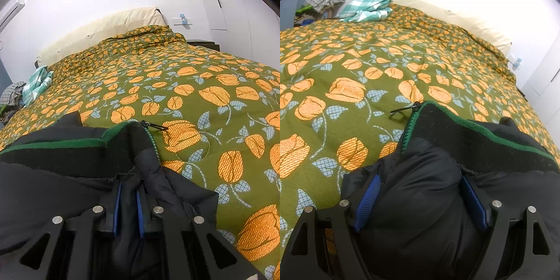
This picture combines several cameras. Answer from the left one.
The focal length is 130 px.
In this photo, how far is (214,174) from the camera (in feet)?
0.34

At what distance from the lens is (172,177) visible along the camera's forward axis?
0.360 feet

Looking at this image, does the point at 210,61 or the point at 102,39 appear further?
the point at 102,39

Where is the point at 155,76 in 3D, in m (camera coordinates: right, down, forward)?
(0.038, -0.145, 0.279)

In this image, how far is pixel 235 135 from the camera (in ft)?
0.39

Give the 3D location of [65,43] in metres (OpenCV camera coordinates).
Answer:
(-0.854, -1.181, 1.069)

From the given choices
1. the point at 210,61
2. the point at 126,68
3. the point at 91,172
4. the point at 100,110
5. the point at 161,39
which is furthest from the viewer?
the point at 161,39

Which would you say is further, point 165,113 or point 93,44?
point 93,44

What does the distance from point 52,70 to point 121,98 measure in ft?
5.01

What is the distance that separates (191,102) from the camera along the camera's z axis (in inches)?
6.99

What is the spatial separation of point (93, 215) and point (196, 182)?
0.09 metres

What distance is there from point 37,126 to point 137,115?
33.0 cm

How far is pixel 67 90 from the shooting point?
59.3 cm

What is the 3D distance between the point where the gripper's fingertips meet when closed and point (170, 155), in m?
0.05

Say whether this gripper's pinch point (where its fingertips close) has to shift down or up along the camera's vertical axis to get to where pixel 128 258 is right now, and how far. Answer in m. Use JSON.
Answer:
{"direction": "down", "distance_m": 0.023}

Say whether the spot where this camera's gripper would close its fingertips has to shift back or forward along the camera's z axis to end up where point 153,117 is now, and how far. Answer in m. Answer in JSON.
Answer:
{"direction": "forward", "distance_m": 0.054}

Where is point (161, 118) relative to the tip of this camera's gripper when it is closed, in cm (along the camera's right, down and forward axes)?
(3.9, -7.3, 5.0)

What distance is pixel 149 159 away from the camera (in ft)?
0.40

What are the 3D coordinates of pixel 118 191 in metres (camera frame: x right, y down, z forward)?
(-0.016, 0.038, 0.091)

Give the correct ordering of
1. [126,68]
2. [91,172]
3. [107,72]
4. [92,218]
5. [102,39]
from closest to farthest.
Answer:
[92,218] < [91,172] < [126,68] < [107,72] < [102,39]

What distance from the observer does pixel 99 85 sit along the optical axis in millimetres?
370

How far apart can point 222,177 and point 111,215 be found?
98mm

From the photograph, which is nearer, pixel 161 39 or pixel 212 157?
pixel 212 157

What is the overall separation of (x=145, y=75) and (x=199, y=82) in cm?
14.6

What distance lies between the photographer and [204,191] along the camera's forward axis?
9.2cm

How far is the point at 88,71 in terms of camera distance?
84.8 cm

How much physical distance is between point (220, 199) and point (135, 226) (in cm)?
7.2
